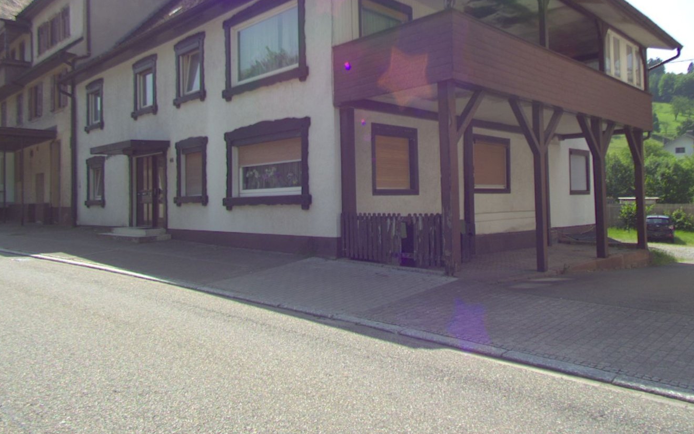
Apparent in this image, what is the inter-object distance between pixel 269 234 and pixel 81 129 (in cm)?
1236

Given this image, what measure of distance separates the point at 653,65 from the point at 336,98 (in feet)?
34.2

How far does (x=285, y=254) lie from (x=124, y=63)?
10160 millimetres

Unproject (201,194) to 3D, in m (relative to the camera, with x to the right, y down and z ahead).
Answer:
(-3.66, -0.56, 13.55)

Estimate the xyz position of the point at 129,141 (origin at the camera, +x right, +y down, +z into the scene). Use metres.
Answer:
(-5.72, -1.95, 14.11)

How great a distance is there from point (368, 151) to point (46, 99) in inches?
737

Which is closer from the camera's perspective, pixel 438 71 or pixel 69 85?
pixel 438 71

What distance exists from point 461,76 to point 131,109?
12265 millimetres

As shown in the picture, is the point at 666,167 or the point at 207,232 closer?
the point at 207,232

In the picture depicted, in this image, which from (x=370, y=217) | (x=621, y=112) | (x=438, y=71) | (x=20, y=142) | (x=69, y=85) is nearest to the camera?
(x=438, y=71)

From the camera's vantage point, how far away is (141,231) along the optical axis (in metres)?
14.9

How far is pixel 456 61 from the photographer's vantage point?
784cm

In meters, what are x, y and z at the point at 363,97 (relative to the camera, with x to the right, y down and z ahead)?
(0.29, -2.08, 9.29)

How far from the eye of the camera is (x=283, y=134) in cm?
1103

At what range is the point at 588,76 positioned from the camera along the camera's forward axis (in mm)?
11399

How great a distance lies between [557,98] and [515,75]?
5.42 feet

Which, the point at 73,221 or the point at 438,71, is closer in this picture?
the point at 438,71

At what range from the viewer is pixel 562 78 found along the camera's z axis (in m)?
10.4

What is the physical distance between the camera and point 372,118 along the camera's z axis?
1057 cm

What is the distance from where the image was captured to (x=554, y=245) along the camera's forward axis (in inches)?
627

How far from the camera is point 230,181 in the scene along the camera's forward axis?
12485 millimetres

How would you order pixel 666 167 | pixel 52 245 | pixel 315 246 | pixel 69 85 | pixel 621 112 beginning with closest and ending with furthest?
pixel 315 246 < pixel 621 112 < pixel 52 245 < pixel 69 85 < pixel 666 167

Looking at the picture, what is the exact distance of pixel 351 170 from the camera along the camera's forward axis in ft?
32.5
